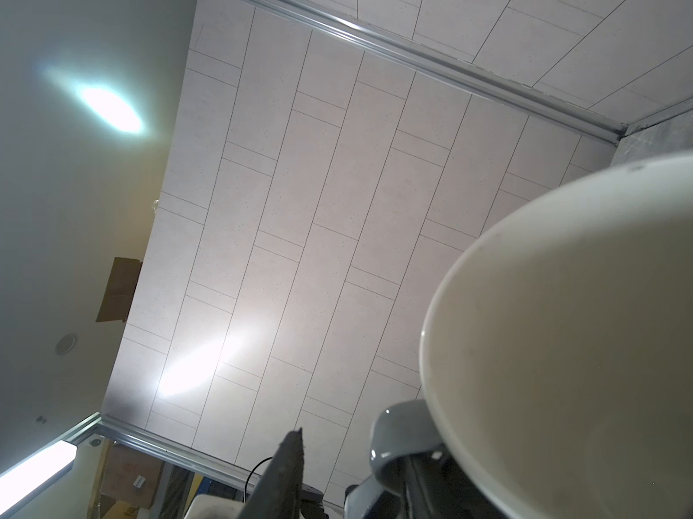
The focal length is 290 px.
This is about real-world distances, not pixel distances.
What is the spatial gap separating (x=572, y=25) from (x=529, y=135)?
21.4cm

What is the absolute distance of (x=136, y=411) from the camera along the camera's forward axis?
76.7cm

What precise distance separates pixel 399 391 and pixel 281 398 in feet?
0.991

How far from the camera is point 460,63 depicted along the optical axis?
628mm

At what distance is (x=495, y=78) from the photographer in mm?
626

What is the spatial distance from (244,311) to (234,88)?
494 mm

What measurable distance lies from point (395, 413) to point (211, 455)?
0.886 metres

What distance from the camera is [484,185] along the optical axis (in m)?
0.671

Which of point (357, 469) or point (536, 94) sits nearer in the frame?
point (536, 94)

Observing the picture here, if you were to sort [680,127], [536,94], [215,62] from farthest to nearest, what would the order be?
[215,62]
[536,94]
[680,127]

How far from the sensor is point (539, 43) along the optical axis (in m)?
0.518

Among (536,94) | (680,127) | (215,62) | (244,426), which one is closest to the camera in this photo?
(680,127)

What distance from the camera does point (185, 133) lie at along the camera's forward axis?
0.723m

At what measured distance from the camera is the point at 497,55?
1.895ft

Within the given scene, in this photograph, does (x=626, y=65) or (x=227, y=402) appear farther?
(x=227, y=402)

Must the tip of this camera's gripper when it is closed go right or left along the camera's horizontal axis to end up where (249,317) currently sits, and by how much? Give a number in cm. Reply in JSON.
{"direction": "left", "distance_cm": 24.6}

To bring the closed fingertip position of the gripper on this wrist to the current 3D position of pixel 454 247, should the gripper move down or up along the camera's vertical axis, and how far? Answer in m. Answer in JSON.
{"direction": "up", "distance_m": 0.080}

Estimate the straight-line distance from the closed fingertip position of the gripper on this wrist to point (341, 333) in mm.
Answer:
636

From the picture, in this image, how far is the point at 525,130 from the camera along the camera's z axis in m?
0.654

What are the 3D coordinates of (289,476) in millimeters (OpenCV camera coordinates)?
(-14, 51, 70)

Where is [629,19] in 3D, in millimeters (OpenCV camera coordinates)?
(393, -312, 426)

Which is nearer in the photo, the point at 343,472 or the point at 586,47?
the point at 586,47

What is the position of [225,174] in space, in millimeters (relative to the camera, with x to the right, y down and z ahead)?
(-292, -188, 722)

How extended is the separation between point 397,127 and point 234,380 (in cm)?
70.4

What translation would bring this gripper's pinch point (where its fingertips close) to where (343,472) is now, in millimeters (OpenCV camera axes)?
(-7, 467, 637)

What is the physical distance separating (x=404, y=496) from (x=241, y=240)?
0.713 m

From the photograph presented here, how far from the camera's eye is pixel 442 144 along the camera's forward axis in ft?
2.207
